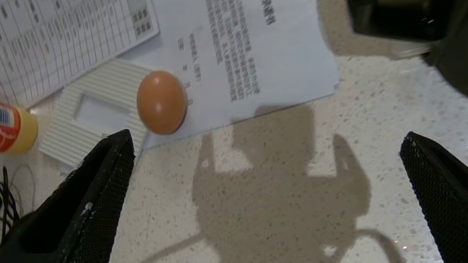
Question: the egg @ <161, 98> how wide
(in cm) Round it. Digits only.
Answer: 4

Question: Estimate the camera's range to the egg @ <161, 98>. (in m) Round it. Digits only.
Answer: 0.32

